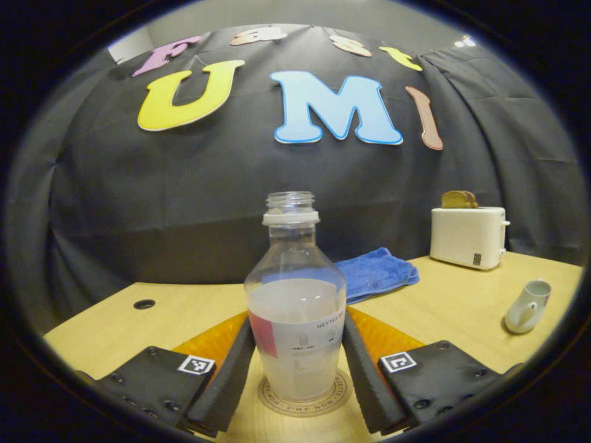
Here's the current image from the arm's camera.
Query: Please tell me the depth of the spot at pixel (276, 323) as seen from the camera. (in m)
Result: 0.089 meters
Query: Next: the spot at pixel (300, 311) or the folded blue towel located at (375, 272), which is closer to the camera?
Result: the spot at pixel (300, 311)
Query: Please estimate how far the spot at pixel (276, 323) lies from the spot at pixel (375, 128). (in m)
Result: 0.613 meters
Query: Is it the case that the spot at pixel (141, 304) lies farther from the camera than the spot at pixel (375, 128)? Yes or no?
Result: no
